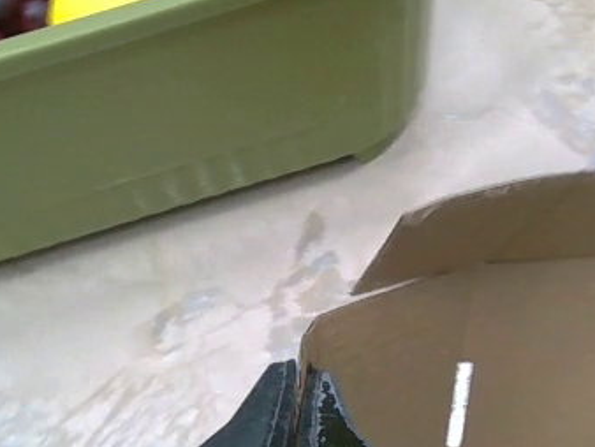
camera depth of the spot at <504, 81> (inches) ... 17.2
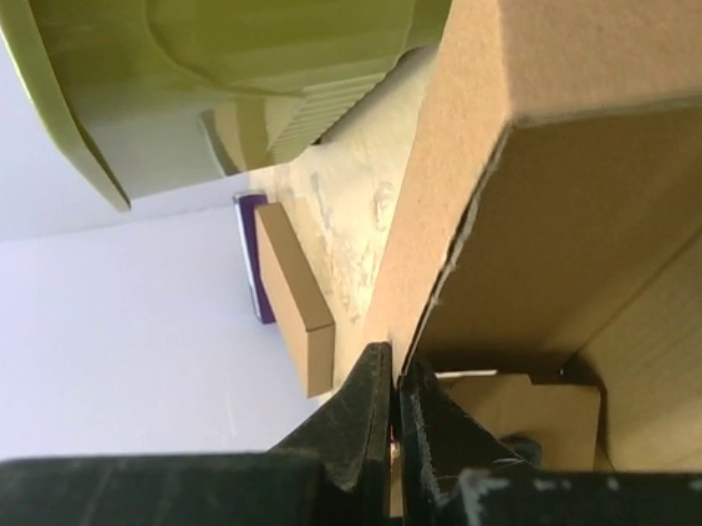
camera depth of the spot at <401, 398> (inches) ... 4.3
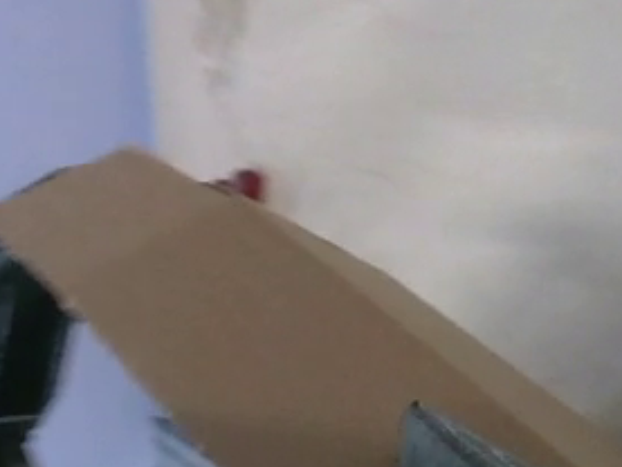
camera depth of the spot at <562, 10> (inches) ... 14.2
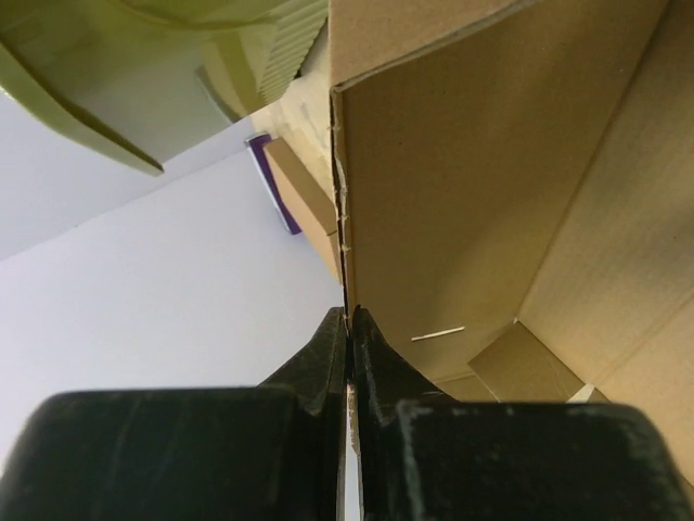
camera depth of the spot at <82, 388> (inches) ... 28.7
